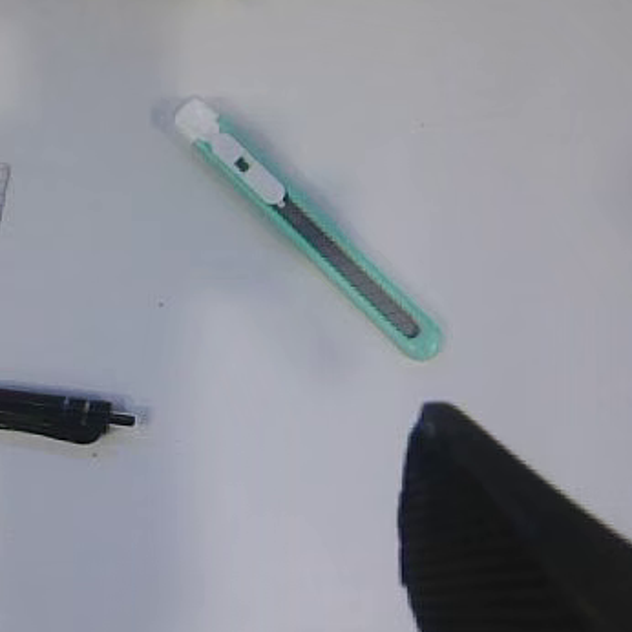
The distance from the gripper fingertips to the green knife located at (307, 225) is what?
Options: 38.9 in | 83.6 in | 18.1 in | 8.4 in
8.4 in
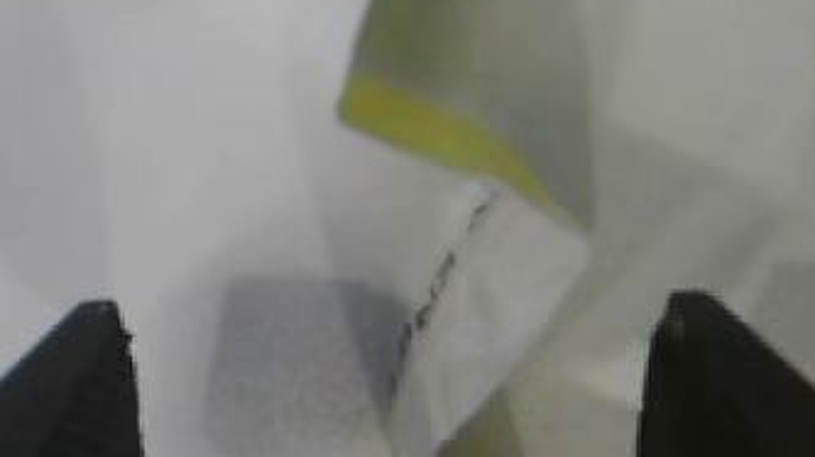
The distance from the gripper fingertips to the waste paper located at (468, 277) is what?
0.7 in
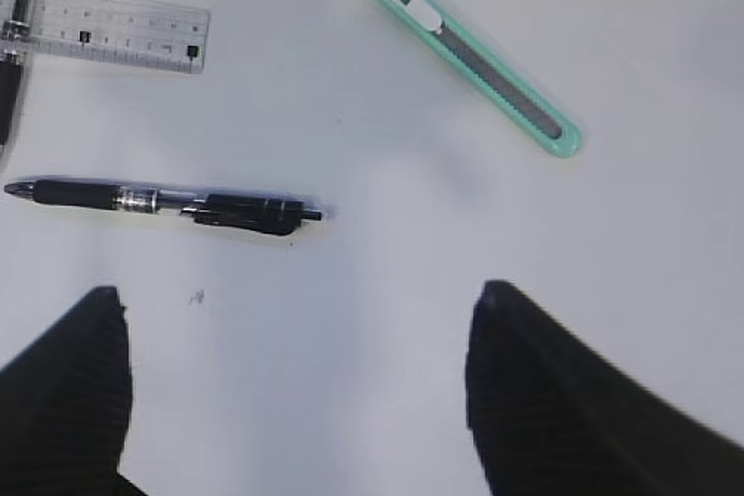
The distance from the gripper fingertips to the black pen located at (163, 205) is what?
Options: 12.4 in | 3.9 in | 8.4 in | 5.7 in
8.4 in
